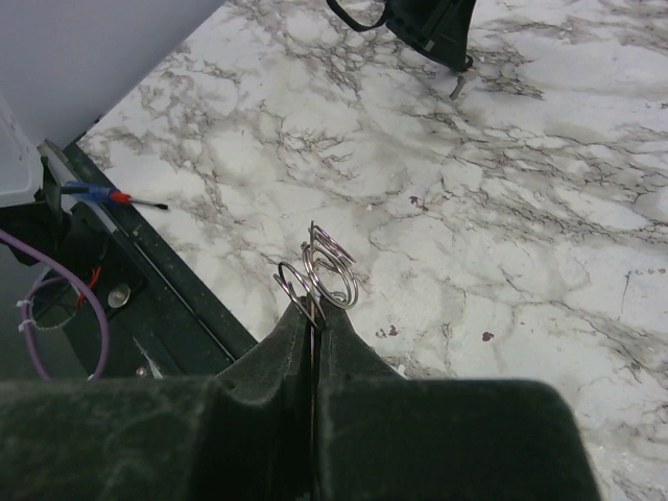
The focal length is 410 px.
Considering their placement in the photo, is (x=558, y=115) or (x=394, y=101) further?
(x=394, y=101)

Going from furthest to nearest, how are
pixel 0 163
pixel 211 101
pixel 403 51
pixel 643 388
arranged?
pixel 211 101 → pixel 403 51 → pixel 0 163 → pixel 643 388

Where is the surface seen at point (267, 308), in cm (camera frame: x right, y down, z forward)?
(-7.0, 5.5, 41.3)

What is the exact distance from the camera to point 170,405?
0.032 m

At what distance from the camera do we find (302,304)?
13.2 centimetres

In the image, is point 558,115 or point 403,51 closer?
point 558,115

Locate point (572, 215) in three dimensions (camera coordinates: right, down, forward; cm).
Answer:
(20.8, -3.4, 35.9)

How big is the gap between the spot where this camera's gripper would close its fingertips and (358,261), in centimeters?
25.6

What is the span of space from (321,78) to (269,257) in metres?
0.255

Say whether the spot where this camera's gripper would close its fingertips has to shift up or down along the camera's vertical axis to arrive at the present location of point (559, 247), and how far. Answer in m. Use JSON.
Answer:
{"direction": "up", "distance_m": 0.024}

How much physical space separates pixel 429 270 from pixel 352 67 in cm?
30.1

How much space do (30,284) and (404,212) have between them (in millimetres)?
492

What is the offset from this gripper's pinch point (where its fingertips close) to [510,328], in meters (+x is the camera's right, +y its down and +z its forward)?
(0.149, 0.042, 0.187)

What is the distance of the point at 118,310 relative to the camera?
46.6 cm

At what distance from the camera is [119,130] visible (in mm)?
621

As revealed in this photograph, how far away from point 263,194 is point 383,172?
0.142 metres

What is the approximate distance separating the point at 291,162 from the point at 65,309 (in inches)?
13.00

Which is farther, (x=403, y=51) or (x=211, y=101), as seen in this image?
(x=211, y=101)

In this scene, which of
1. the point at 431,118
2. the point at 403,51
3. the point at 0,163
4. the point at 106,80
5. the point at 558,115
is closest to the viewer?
the point at 0,163

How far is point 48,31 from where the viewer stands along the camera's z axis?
595 millimetres

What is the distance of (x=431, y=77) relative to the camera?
47.5 centimetres

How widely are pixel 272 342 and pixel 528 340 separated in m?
0.290

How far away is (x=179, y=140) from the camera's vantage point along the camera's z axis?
1.862 ft

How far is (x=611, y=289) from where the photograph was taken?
12.80 inches

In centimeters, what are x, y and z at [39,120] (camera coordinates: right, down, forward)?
(-47.6, -21.2, 64.6)

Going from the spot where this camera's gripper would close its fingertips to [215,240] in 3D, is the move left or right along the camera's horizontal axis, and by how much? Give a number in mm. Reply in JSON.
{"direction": "left", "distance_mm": 134}

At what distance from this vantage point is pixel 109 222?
1.783 feet
